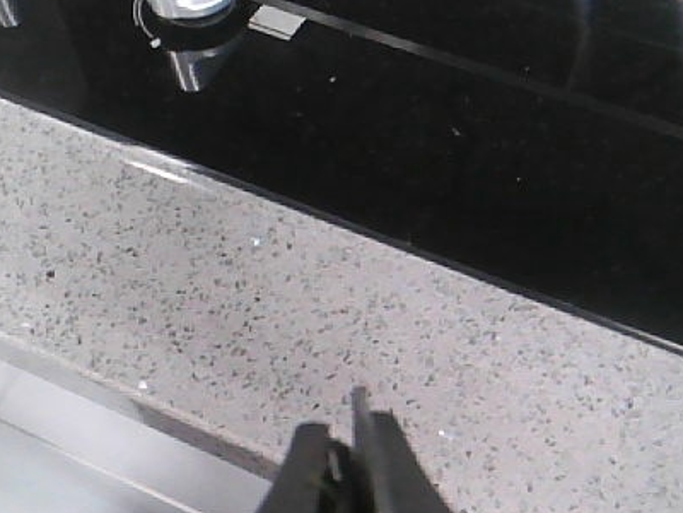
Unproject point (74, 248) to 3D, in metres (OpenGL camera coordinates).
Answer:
(-0.096, 0.003, -0.303)

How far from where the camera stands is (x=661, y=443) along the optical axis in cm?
27.0

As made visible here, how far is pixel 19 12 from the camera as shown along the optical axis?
13.82 inches

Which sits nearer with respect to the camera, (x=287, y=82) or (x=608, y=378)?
(x=608, y=378)

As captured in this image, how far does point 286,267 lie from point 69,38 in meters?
0.138

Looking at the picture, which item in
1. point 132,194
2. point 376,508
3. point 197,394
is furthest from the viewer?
point 132,194

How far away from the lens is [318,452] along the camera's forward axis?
100mm

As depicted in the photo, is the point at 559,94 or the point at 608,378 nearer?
the point at 608,378

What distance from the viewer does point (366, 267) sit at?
30.0 centimetres

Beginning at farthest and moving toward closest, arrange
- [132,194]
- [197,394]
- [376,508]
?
[132,194] > [197,394] > [376,508]

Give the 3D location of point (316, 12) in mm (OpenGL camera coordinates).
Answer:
(-10, 101, -350)

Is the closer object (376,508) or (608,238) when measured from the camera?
(376,508)

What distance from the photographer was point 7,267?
0.983ft

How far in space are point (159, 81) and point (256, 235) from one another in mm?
80

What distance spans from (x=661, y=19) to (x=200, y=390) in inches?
9.28

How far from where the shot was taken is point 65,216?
1.014 ft

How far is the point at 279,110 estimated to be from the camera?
327 millimetres

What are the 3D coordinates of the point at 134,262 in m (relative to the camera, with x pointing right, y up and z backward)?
(-0.074, -0.002, -0.300)

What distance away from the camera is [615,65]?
33.5 cm

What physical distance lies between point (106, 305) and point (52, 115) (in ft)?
0.282

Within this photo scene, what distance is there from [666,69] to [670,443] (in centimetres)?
14.9

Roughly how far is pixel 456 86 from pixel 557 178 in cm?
5.5

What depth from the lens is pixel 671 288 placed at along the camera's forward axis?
0.291 meters
